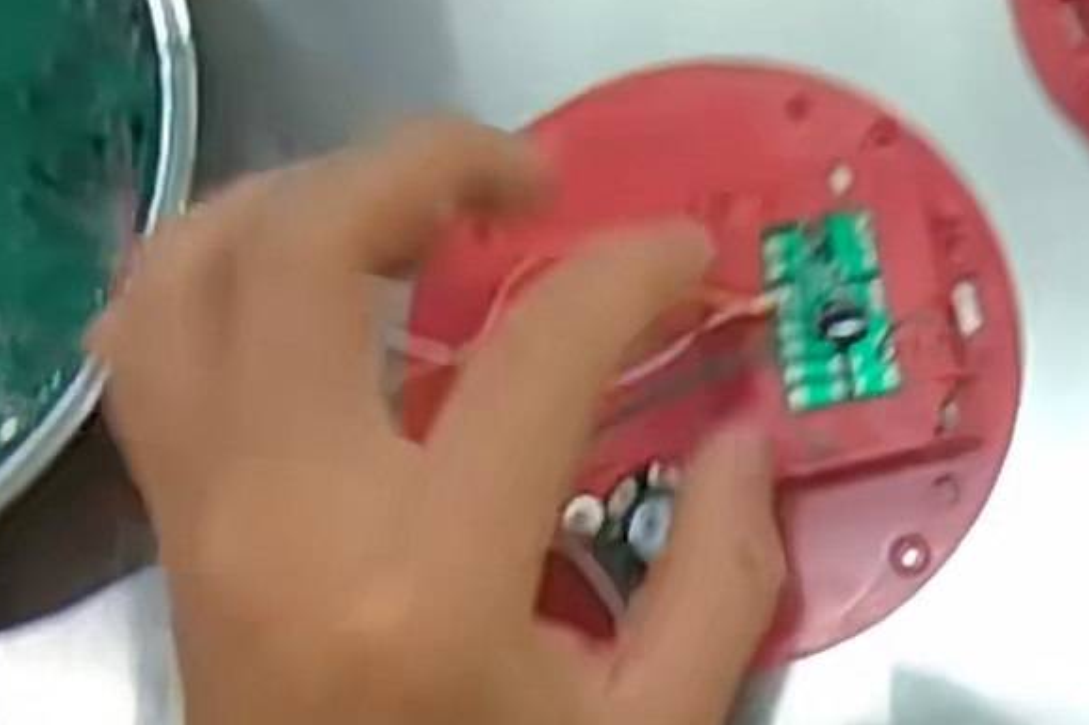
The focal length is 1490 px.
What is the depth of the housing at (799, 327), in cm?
29.2
